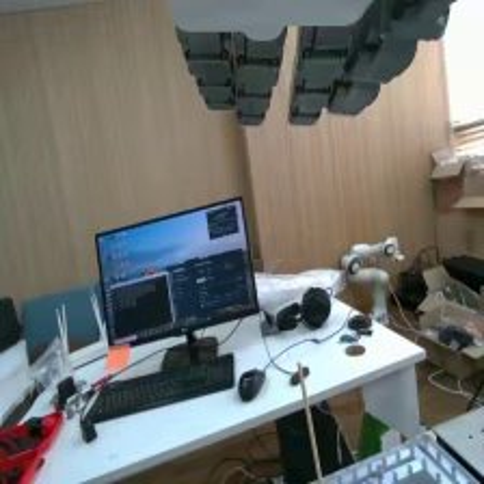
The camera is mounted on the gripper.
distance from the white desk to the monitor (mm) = 557
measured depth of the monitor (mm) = 1075
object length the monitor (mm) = 541
